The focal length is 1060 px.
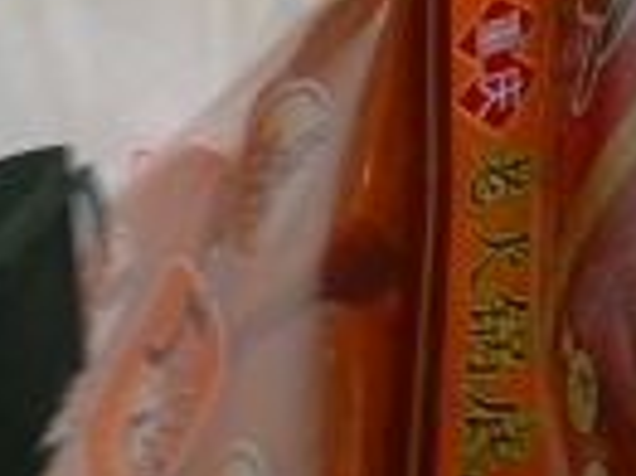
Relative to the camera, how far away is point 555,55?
142 millimetres

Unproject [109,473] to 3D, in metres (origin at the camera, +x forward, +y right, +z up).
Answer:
(0.211, -0.040, -0.045)

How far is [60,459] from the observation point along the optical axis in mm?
235

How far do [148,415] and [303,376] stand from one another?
0.058 m

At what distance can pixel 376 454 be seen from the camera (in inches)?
5.47

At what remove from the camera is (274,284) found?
0.592 feet

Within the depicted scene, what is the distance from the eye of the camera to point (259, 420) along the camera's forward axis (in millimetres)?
166

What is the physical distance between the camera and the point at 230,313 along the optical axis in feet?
0.625

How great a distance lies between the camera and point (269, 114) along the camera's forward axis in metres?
0.206

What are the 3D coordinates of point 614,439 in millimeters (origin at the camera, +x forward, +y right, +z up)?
(98, 27, -18)

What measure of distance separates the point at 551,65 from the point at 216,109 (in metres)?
0.102

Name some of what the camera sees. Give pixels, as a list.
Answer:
- pouch (585, 303)

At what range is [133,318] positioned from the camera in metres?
0.232
